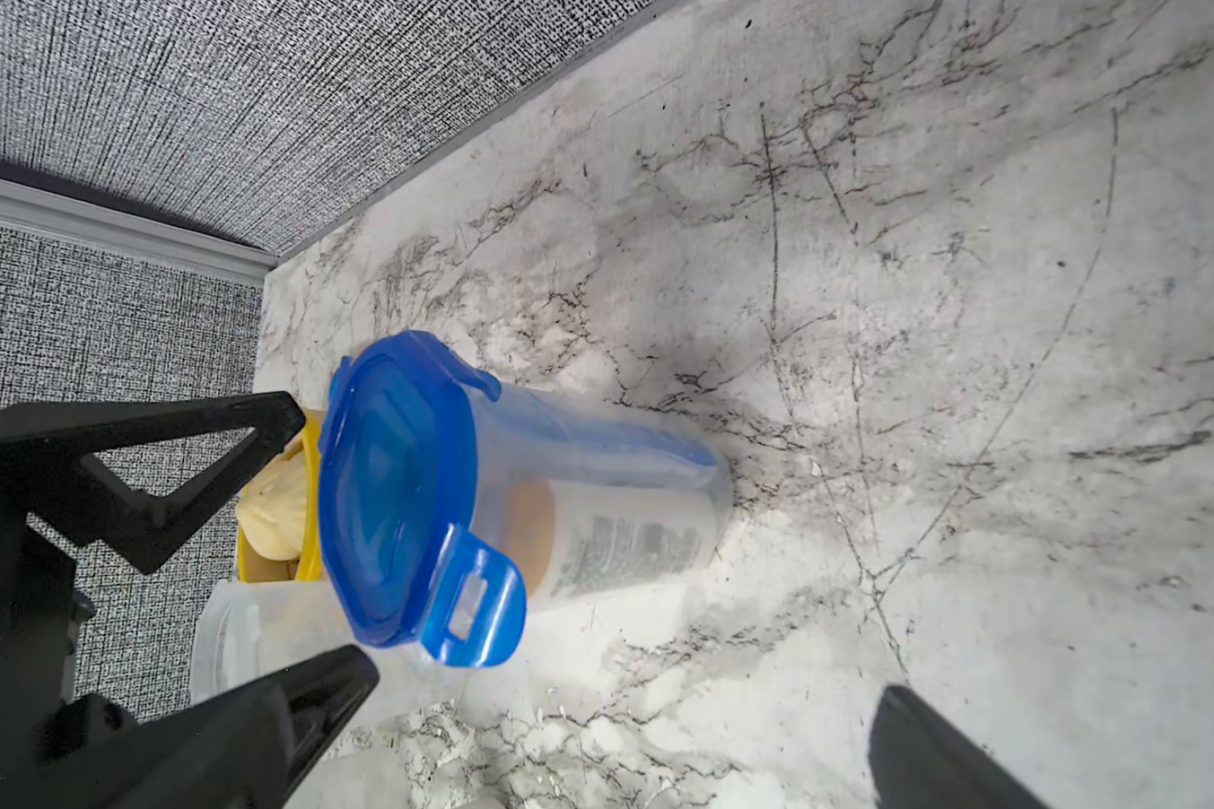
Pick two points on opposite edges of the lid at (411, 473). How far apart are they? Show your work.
Actual size ≈ 8.3 cm
Edges: (395, 335), (433, 656)
Apparent size = √((433 − 395)² + (656 − 335)²) = 323 px
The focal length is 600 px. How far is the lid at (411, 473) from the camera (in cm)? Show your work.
Depth = focal length × actual size ÷ apparent size = 600 × 8.3 ÷ 323 = 15.4 cm
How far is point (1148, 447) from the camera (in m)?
0.169
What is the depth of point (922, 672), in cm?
20.3
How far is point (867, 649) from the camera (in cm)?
21.6
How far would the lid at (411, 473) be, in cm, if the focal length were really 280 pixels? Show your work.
Depth = focal length × actual size ÷ apparent size = 280 × 8.3 ÷ 323 = 7.2 cm
